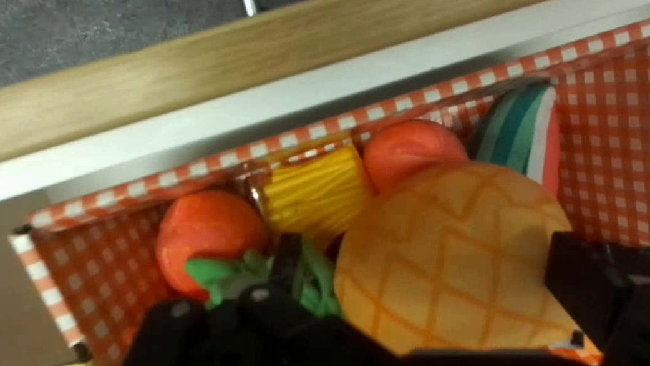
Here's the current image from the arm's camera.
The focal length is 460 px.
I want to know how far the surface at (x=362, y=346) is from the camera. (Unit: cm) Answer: About 8.8 centimetres.
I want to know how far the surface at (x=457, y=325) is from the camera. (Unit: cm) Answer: About 16.6 centimetres.
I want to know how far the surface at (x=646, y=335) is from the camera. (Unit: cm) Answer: About 9.0 centimetres.
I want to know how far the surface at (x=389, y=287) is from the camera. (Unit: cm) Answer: About 17.7 centimetres.
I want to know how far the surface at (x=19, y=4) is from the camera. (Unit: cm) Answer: About 87.9 centimetres.
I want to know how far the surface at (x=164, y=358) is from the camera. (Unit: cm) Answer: About 9.2 centimetres.
